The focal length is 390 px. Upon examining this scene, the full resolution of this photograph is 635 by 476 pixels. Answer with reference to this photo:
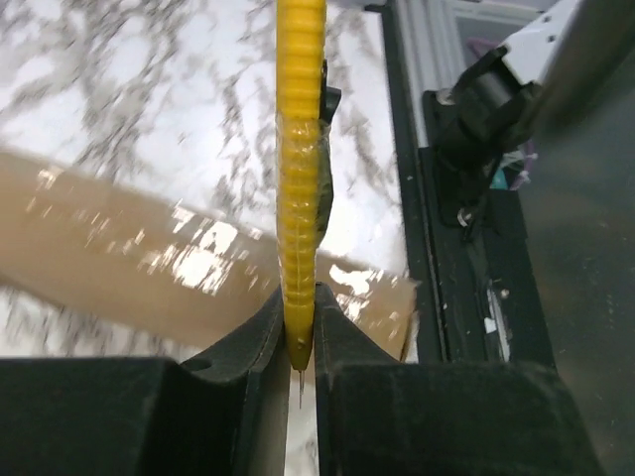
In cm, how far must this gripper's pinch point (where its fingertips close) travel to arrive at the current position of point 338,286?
7.2

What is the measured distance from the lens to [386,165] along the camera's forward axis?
483mm

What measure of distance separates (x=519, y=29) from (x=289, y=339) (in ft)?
2.389

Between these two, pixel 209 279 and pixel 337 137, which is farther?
pixel 337 137

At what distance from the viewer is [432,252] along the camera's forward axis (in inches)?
18.01

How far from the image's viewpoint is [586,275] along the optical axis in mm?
479

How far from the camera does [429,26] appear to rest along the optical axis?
1.934 ft

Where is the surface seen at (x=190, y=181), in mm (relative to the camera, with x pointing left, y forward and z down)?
(143, 425, -67)

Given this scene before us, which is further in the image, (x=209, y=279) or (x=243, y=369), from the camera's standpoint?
(x=209, y=279)

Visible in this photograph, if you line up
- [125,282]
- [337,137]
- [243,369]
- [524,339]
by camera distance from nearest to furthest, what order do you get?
[243,369] → [125,282] → [524,339] → [337,137]

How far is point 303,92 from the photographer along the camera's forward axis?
0.078 meters

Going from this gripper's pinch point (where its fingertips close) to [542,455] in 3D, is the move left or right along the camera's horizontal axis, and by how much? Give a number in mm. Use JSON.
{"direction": "right", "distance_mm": 23}

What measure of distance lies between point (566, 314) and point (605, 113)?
13.82 inches

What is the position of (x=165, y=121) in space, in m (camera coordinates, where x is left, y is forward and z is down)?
(0.179, 0.446, -0.140)

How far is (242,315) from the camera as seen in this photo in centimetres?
20.3

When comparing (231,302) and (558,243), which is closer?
(231,302)

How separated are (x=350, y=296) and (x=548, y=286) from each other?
35.6cm

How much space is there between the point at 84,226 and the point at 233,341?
0.160m

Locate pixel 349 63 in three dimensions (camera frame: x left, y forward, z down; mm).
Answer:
(-41, 531, -246)

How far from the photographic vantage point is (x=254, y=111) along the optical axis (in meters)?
0.474

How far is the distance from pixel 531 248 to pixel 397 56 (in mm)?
332

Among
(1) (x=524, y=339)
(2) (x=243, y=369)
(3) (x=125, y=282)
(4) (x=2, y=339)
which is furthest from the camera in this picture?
(1) (x=524, y=339)

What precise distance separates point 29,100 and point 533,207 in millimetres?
612

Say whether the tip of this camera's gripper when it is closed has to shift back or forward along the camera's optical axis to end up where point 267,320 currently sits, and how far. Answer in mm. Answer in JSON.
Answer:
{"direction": "back", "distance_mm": 47}

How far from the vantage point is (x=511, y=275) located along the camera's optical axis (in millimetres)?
456

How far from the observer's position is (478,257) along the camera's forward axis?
45.9 centimetres

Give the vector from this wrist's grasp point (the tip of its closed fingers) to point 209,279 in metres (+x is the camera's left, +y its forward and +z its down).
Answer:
(0.052, 0.058, 0.001)
